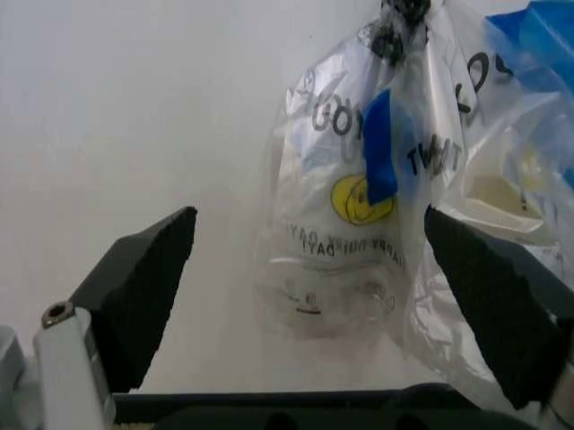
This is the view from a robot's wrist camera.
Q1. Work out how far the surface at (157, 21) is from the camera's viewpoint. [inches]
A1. 15.7 inches.

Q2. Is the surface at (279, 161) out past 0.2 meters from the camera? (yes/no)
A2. Yes.

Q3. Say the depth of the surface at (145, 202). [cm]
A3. 46.1 centimeters.

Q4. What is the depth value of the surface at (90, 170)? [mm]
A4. 440 millimeters.

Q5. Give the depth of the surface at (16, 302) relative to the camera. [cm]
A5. 48.4 centimeters.

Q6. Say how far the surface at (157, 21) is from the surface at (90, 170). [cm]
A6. 19.8 centimeters.

